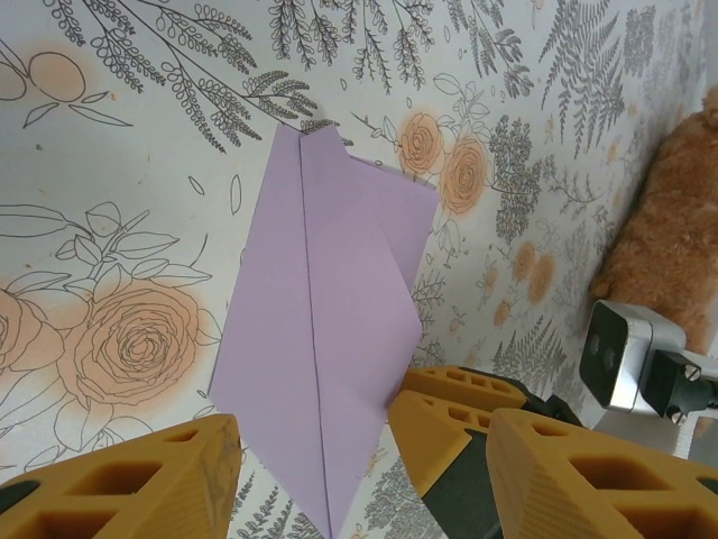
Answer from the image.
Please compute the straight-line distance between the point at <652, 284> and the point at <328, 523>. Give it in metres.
Close to 0.336 m.
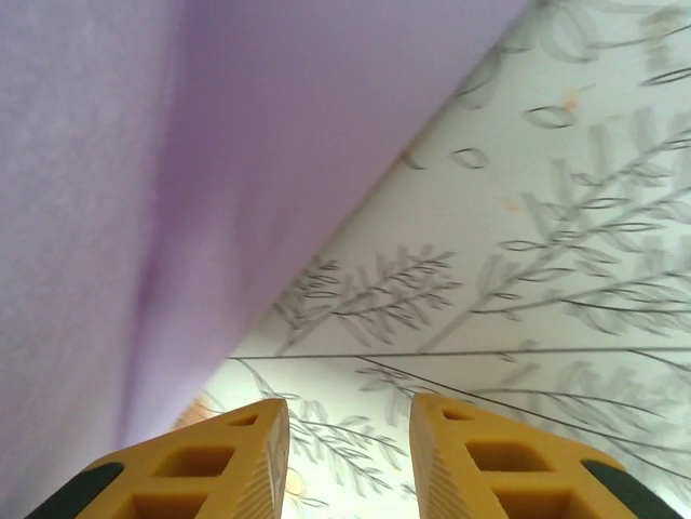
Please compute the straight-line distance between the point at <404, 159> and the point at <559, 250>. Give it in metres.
Close to 0.036 m.
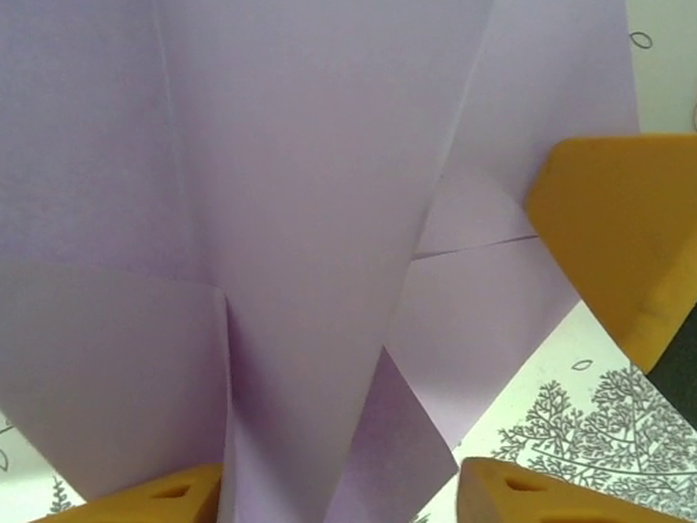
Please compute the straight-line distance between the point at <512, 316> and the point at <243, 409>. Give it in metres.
Close to 0.060 m.
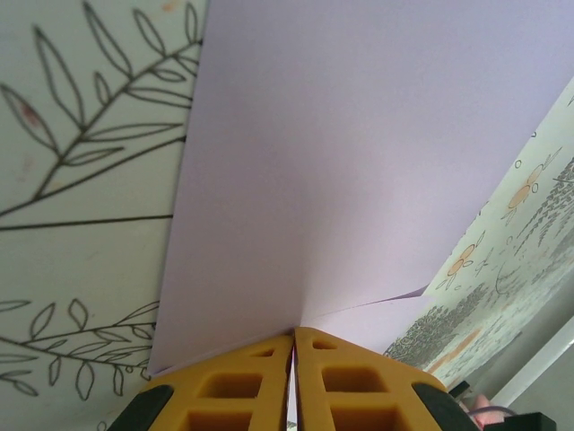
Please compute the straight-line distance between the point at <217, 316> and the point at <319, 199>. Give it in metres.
Close to 0.031 m.
